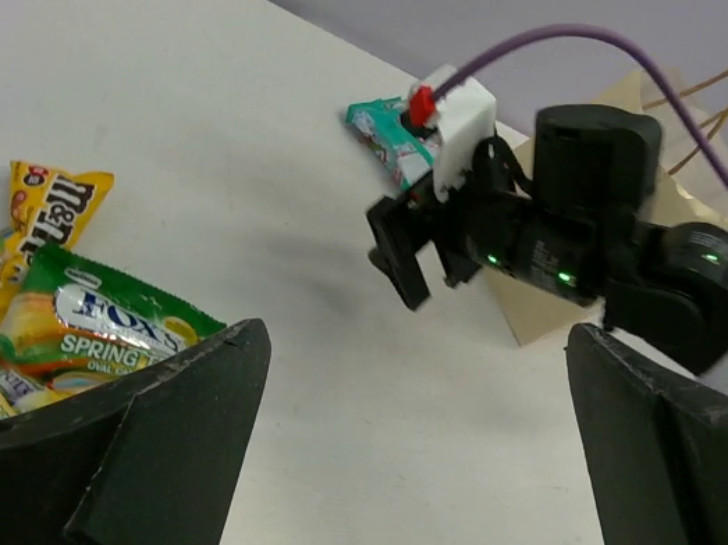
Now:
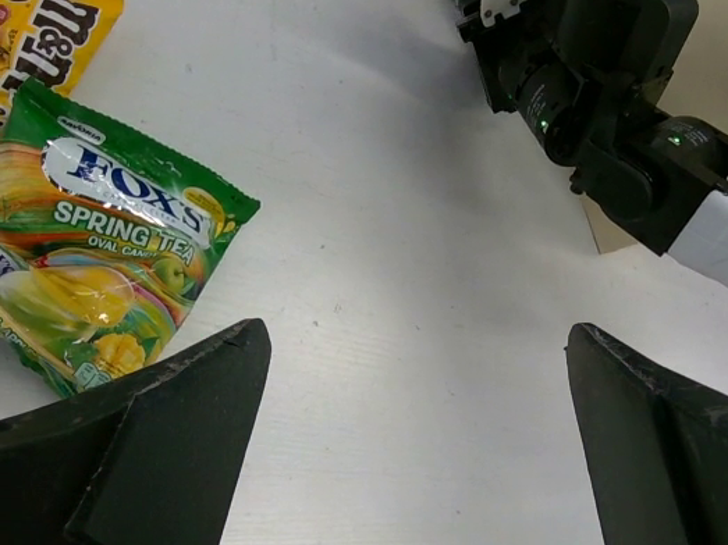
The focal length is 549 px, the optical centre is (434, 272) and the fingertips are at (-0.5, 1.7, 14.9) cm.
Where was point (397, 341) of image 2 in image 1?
[350, 435]
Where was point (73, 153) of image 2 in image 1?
[77, 296]
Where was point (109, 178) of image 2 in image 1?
[105, 314]
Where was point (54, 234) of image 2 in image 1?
[60, 362]
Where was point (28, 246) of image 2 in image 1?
[38, 374]
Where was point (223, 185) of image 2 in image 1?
[196, 313]
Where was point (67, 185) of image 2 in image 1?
[72, 321]
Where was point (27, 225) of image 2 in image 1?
[37, 357]
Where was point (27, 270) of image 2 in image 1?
[42, 390]
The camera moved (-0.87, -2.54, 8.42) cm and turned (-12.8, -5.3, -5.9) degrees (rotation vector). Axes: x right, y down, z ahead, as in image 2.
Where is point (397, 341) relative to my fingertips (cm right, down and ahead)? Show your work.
Same point in image 1: (350, 435)
Lens distortion: small
With the camera's turn undone = (350, 435) rotated by (12.8, 5.3, 5.9) degrees = (394, 301)
Shift in y = 301 - 341 = -40 px
Pixels from centre = 301 - 272 = 29 px
Depth = (focal length * move down - pixels from centre * move ahead) / shift = (549 * (-2.54) - 29 * 8.42) / (-40) = (-1394.46 - 244.18) / (-40) = -1638.64 / (-40) = 41.0 cm
Right of the camera = (x - centre x) * depth / focal length = (397 - 434) * 41.0 / 549 = -2.8 cm
Down from the camera = (y - centre y) * depth / focal length = (341 - 272) * 41.0 / 549 = 5.2 cm
From the fingertips = (right, down, depth) - fingertips = (-2.8, 5.2, 41.0) - (-0.5, 1.7, 14.9) = (-2.3, 3.5, 26.1) cm
Between the fingers? no
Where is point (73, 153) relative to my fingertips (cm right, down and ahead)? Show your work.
Same point in image 1: (77, 296)
Lens distortion: small
With the camera's turn undone = (77, 296) rotated by (12.8, 5.3, 5.9) degrees = (144, 141)
Shift in x = 144 - 73 = 71 px
Pixels from centre = 144 - 434 = -290 px
Depth = (focal length * move right - pixels from centre * move ahead) / shift = (549 * (-0.87) - (-290) * 8.42) / 71 = (-477.63 - (-2441.8)) / 71 = 1964.17 / 71 = 27.7 cm
Right of the camera ≈ -18.6 cm
Down from the camera ≈ -6.1 cm
From the fingertips = (right, down, depth) - fingertips = (-18.6, -6.1, 27.7) - (-0.5, 1.7, 14.9) = (-18.1, -7.8, 12.8) cm
Between the fingers? no
